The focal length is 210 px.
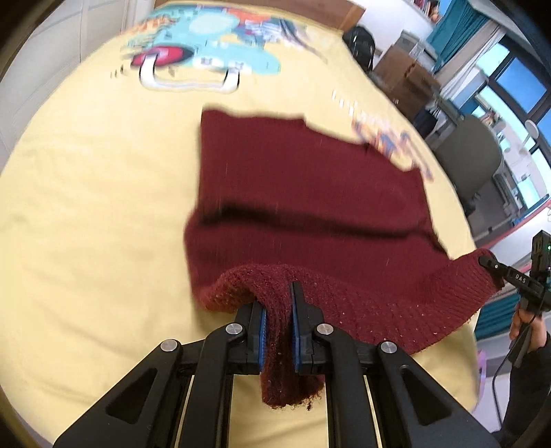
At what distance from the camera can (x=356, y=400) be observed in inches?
1.70

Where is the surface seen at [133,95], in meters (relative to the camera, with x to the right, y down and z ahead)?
(-0.307, -0.296, 0.305)

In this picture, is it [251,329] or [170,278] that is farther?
[170,278]

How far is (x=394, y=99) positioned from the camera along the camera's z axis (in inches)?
55.92

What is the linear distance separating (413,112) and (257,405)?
2377 mm

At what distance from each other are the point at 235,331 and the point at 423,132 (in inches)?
87.37

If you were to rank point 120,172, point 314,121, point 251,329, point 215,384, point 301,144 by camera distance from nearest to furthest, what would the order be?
point 215,384 < point 251,329 < point 120,172 < point 301,144 < point 314,121

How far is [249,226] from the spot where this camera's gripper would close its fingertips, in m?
0.143

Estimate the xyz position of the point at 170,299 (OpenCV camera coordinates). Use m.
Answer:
(-0.119, 0.073, 0.209)

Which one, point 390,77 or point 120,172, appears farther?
point 390,77

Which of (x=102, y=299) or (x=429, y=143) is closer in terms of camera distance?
(x=102, y=299)

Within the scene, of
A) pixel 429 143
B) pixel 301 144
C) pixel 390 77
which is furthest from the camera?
pixel 429 143

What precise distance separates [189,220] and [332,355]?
222 mm

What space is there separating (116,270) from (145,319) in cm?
6.8

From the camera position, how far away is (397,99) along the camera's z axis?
4.655 ft

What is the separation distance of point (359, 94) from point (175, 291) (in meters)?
0.929

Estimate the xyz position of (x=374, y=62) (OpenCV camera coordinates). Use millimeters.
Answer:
(959, -1687, 1421)

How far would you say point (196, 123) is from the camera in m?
0.320

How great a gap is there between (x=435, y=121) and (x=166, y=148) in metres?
2.210

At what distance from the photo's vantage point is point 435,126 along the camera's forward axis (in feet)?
4.752

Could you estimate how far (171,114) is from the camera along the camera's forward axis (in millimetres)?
311

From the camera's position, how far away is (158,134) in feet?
0.938

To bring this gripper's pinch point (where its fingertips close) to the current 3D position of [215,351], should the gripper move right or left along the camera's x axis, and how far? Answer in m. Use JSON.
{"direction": "left", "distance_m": 0.021}

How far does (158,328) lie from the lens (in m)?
0.192

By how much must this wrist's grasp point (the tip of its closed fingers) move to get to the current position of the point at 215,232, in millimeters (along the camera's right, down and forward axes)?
(-72, -36, 113)

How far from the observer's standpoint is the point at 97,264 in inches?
7.31

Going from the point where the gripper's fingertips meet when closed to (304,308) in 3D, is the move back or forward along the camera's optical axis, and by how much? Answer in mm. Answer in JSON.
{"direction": "back", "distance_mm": 37}
